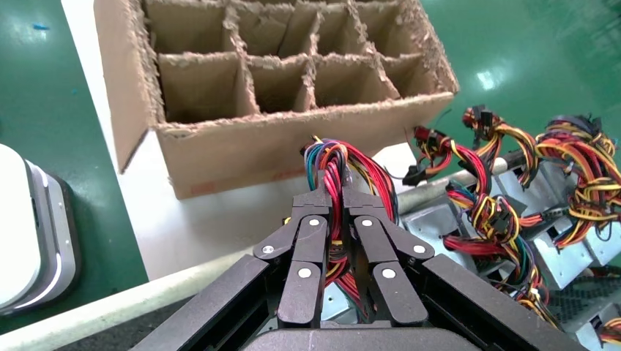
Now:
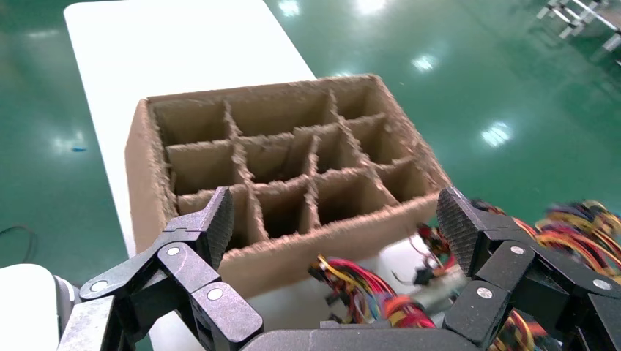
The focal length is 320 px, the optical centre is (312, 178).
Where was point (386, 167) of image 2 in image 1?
[391, 60]
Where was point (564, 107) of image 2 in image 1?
[567, 52]
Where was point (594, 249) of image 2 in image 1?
[592, 159]
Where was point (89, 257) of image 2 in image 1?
[62, 149]
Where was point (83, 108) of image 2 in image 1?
out of view
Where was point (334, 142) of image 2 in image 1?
[338, 28]
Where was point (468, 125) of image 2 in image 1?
[468, 58]
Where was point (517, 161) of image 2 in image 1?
[508, 102]
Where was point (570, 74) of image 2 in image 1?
[583, 16]
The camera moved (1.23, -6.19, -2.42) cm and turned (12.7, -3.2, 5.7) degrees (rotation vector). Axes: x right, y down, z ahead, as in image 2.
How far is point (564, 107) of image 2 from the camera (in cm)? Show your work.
Match in image 1: (567, 52)
Lens distortion: small
Without the rotation = (567, 52) rotated by (-12.7, 3.2, -5.7) degrees = (568, 100)
Disparity in y = 100 - 107 = -7 px, too small to triangulate
Estimated depth ≈ 265.8 cm
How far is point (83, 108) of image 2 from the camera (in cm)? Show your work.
Match in image 1: out of view, so can't triangulate
Estimated depth ≈ 157.7 cm
